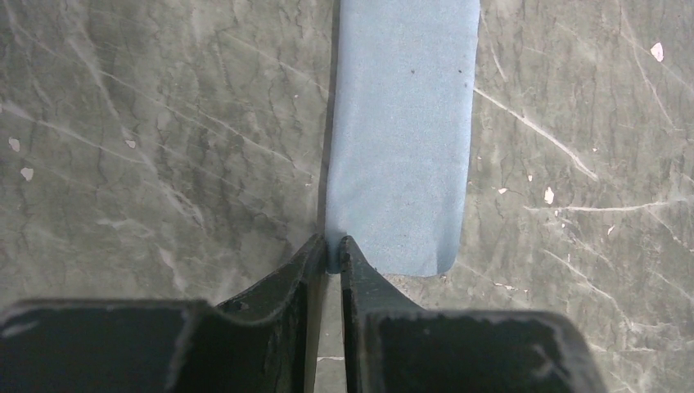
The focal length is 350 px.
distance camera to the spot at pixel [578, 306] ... 191 mm
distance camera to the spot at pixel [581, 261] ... 190 mm
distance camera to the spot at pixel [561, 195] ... 185 mm
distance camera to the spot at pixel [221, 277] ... 144 mm
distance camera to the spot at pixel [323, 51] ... 150 mm
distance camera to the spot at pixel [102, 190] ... 132 mm
